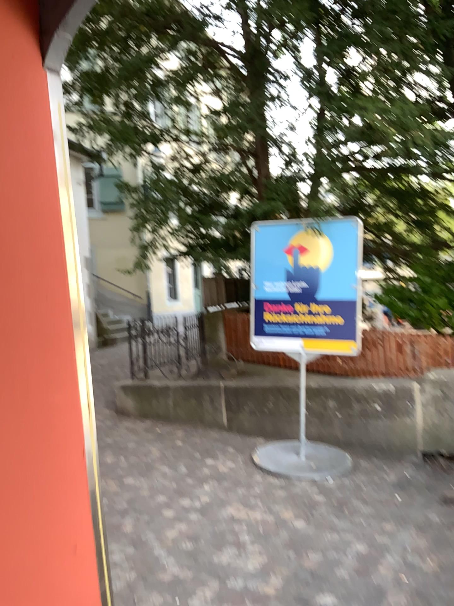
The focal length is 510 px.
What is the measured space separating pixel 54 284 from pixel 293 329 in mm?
4025

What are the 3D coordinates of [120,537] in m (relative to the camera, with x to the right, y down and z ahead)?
(-0.72, 1.58, 3.39)

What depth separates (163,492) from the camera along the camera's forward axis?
414 cm

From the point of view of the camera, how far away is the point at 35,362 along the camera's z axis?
2.88 feet

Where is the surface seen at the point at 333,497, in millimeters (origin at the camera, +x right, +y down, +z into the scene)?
(839, 1556, 4035)

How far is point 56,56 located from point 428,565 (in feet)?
10.2

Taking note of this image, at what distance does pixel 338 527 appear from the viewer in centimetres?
345

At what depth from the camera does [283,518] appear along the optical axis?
3.64 meters

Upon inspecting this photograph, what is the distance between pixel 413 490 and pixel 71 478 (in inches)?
153

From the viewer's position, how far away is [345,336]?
4.70 metres

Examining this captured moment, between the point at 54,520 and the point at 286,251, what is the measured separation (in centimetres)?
410

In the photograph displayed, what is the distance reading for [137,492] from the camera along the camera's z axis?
4156 mm

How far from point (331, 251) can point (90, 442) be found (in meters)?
3.98

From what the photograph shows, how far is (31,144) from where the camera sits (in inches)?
35.2

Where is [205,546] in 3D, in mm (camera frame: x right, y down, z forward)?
(-141, 1554, 3215)

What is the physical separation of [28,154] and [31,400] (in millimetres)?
427

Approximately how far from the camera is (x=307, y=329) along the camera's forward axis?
4.76 metres

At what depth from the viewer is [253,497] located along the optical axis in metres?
4.04
